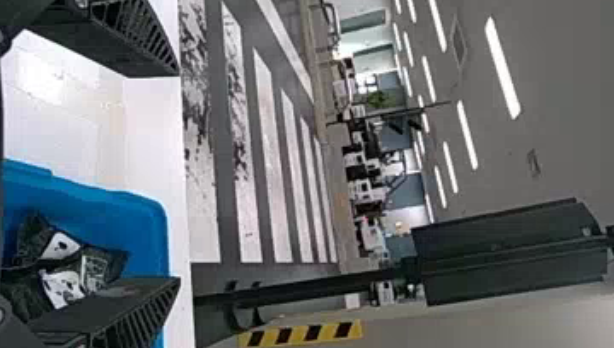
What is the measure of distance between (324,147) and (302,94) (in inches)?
53.07

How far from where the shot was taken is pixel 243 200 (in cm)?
287.4

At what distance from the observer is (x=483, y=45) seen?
4.883 m

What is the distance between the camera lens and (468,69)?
5.768m

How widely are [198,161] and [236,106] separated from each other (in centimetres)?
92.0

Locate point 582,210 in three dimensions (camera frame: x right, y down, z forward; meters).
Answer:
(1.126, 0.150, 1.484)

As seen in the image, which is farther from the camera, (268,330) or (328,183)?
(328,183)

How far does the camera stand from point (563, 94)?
313.4 centimetres

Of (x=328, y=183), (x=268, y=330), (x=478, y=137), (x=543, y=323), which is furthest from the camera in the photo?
(x=328, y=183)

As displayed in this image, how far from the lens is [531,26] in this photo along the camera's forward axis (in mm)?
3494

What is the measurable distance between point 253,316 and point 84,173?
2364 millimetres

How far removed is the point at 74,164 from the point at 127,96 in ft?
0.514

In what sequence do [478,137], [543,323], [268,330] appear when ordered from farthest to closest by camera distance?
[478,137] → [268,330] → [543,323]

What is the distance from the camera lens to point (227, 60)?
310.7 cm

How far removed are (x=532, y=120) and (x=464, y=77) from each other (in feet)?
8.150

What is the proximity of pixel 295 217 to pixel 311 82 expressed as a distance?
3.641 meters

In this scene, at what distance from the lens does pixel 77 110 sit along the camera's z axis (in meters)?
0.457

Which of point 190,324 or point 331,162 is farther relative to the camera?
point 331,162

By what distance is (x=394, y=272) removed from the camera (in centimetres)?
151.9

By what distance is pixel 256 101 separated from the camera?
365.8cm

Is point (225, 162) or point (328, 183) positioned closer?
point (225, 162)

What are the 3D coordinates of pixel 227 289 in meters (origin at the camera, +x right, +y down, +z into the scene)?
(-0.505, 0.734, 2.365)

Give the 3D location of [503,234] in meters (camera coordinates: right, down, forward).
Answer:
(0.811, 0.249, 1.505)
